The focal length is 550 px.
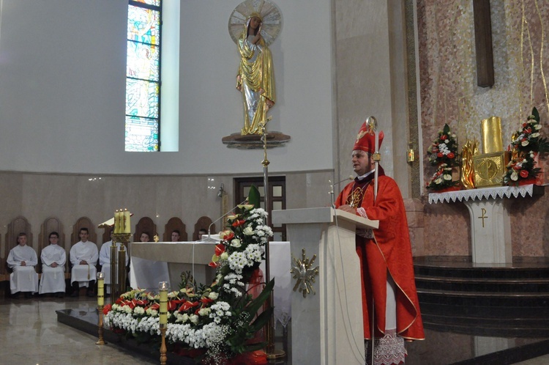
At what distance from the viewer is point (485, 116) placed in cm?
919

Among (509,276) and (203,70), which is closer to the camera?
(509,276)

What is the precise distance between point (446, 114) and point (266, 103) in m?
3.88

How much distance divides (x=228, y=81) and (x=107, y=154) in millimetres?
3087

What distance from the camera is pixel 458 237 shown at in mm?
9375

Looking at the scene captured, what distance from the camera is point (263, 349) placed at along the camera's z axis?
14.9ft

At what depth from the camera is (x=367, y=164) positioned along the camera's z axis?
405cm

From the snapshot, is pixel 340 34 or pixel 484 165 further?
pixel 340 34

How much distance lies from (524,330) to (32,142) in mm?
9738

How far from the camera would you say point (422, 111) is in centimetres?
998

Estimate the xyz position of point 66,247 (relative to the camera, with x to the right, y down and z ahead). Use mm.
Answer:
(-4231, 1321, 11258)

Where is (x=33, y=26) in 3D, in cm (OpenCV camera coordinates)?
(-497, -322, 1138)

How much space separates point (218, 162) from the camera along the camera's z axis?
480 inches

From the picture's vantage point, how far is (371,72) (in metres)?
10.3

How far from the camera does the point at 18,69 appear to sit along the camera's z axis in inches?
440

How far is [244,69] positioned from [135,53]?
2.76m

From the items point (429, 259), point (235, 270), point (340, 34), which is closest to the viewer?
point (235, 270)

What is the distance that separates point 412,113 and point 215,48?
490 cm

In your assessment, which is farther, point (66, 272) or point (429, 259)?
point (66, 272)

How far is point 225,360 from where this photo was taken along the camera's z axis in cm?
420

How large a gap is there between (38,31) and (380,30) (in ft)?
22.8

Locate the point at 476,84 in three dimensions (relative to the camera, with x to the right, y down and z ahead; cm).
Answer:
(342, -166, 938)

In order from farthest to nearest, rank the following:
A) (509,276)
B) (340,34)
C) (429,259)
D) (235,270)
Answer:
(340,34) > (429,259) > (509,276) > (235,270)
